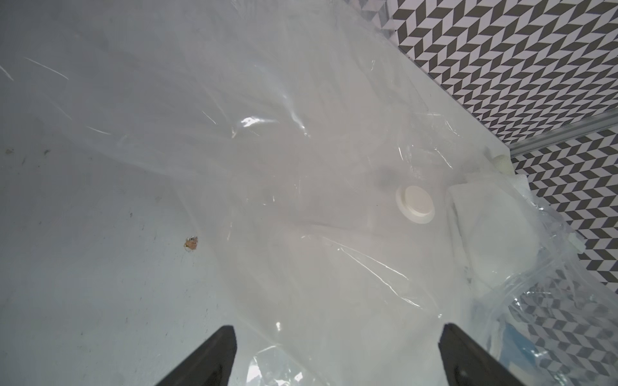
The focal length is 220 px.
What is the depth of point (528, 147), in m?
0.667
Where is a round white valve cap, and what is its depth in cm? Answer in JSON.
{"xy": [415, 203], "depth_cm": 37.8}
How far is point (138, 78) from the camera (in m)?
0.186
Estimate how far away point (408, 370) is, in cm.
31.4
